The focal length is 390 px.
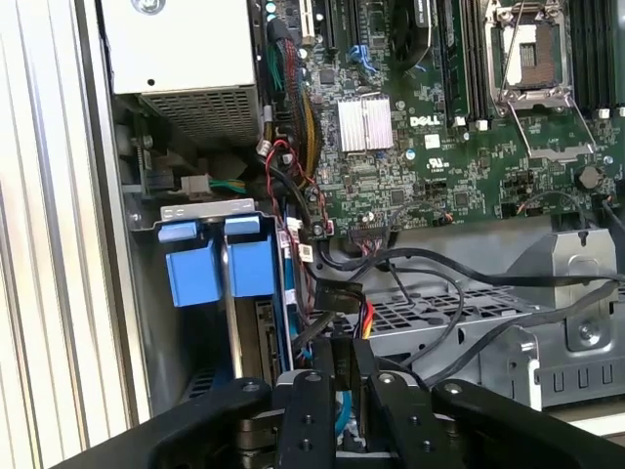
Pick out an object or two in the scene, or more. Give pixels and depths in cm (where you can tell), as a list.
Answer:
- perforated drive cage (439, 313): 29.1 cm
- black disk wire connector (339, 296)

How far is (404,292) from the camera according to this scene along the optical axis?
33.1 cm

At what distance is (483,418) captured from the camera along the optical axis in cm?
9.4

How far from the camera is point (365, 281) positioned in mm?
347

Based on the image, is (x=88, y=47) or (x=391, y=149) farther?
(x=391, y=149)

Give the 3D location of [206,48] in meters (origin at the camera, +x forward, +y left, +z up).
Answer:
(0.173, 0.048, 0.086)

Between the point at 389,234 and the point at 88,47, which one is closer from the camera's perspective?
the point at 88,47

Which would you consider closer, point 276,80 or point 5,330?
point 276,80

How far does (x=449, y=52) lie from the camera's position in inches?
12.64

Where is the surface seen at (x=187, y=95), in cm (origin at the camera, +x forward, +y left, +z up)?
(17.7, 5.8, 6.7)

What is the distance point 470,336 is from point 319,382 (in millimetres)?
185

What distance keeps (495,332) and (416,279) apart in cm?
11.8

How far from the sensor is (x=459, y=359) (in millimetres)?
253

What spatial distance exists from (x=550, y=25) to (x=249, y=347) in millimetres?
374

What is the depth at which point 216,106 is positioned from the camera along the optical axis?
202mm

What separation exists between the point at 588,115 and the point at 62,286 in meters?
0.49

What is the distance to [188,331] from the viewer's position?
274 mm

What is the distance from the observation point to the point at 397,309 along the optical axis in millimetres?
312
